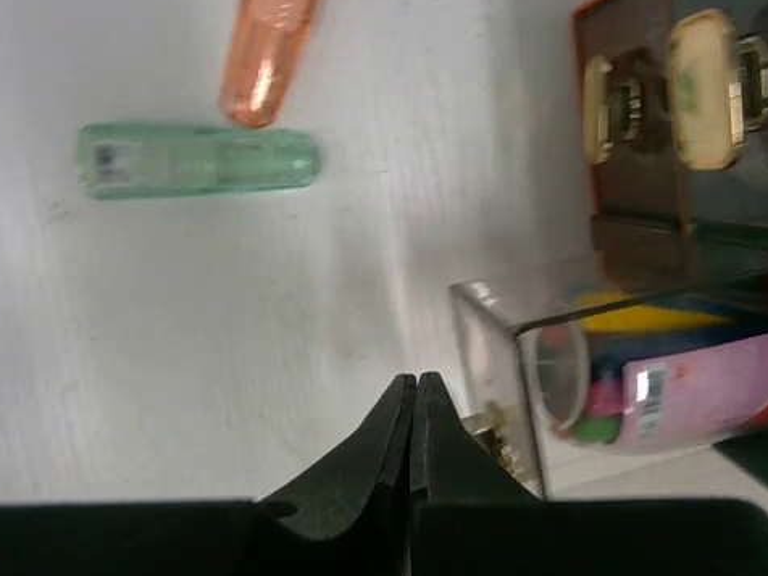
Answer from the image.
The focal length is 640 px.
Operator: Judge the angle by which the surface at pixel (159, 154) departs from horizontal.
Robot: 8°
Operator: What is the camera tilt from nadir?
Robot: 12°
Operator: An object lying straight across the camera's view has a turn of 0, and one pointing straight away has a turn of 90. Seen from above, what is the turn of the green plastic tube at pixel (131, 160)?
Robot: 3°
